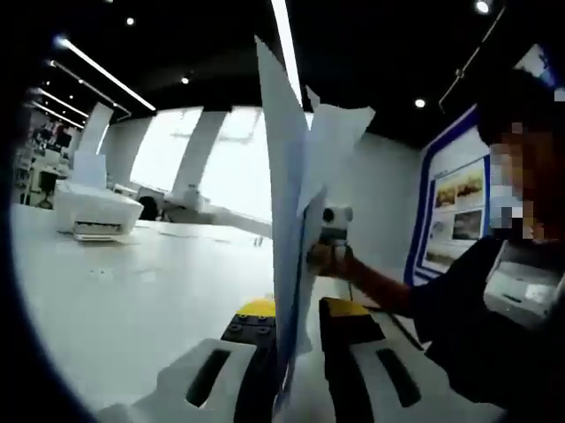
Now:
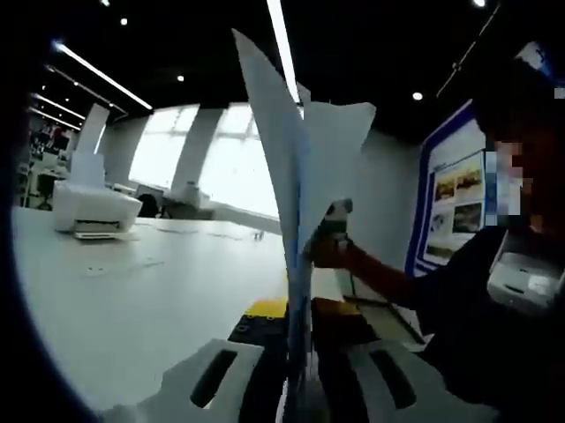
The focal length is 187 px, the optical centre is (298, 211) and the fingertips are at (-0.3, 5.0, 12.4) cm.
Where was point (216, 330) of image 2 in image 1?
[214, 334]
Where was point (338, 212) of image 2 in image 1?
[338, 220]
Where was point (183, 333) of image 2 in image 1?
[181, 337]
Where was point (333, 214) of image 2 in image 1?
[333, 222]
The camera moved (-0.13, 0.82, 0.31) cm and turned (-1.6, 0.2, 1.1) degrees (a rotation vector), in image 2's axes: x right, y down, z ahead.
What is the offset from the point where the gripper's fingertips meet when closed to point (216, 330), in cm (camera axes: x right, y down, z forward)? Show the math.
Match in image 1: (214, 334)
Lens distortion: too large to triangulate
Depth by eye ≈ 26.8 cm
Right of the camera ≈ -15.0 cm
Down from the camera ≈ 21.7 cm
Offset = (right, down, depth) - fingertips = (-15.0, 21.7, 26.8) - (-0.3, 5.0, 12.4) = (-14.7, 16.7, 14.4) cm
Between the fingers? no
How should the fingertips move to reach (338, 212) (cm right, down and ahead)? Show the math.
Match in image 1: (338, 220)
Lens distortion: small
Without the rotation = (338, 220) rotated by (1.6, -0.2, -1.1) degrees = (337, 214)
Shift in y = 214 - 212 = 2 px, too small to triangulate
Depth by eye ≈ 34.2 cm
Right of the camera ≈ 7.5 cm
Down from the camera ≈ 0.2 cm
Offset = (right, down, depth) - fingertips = (7.5, 0.2, 34.2) - (-0.3, 5.0, 12.4) = (7.8, -4.8, 21.8) cm
Between the fingers? no
